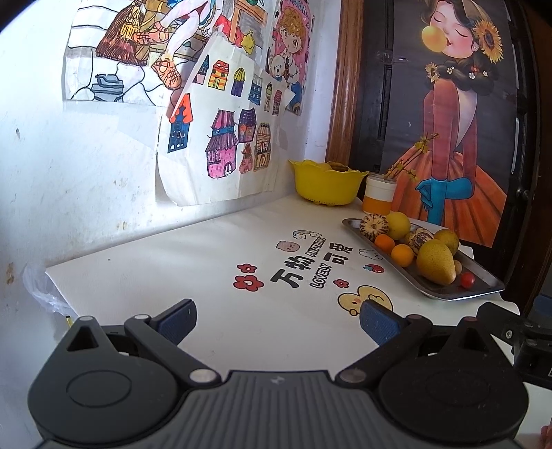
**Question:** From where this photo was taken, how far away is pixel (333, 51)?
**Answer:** about 63.2 cm

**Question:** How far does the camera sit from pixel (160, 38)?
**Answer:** about 20.1 cm

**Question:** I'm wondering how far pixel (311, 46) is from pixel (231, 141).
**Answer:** about 48.0 cm

